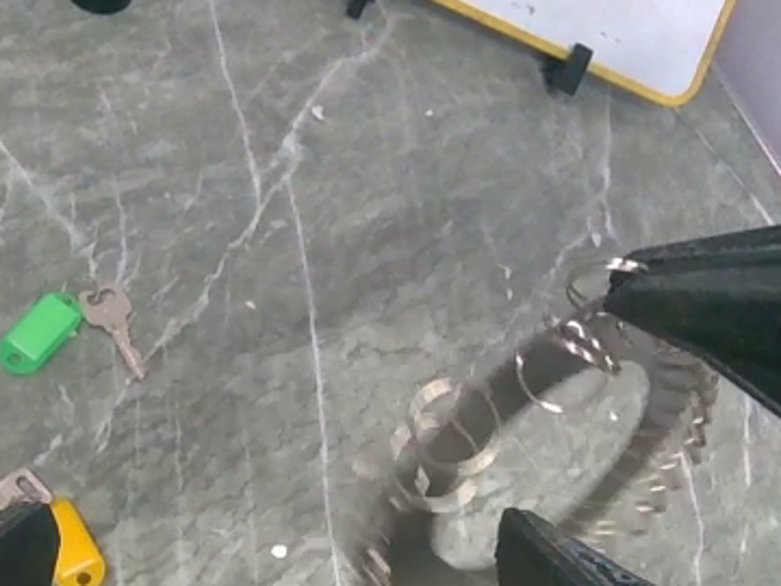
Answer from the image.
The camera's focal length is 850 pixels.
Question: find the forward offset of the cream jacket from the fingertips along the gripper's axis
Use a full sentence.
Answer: I'd need a view that shows the cream jacket, and this one doesn't.

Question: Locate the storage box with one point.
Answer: This photo doesn't show any storage box.

